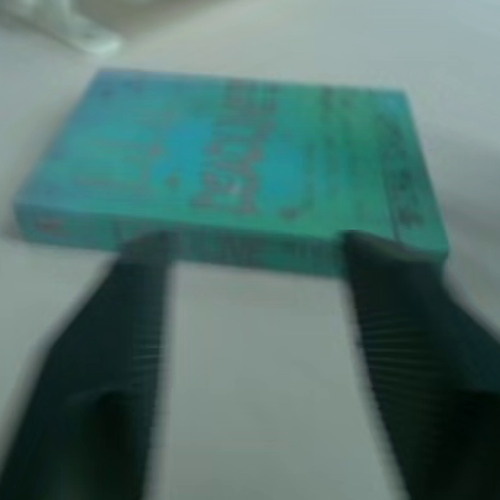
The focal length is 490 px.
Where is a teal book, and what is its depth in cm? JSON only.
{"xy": [256, 169], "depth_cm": 30.7}
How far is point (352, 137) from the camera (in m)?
0.33
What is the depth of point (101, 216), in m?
0.28
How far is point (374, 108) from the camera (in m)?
0.35
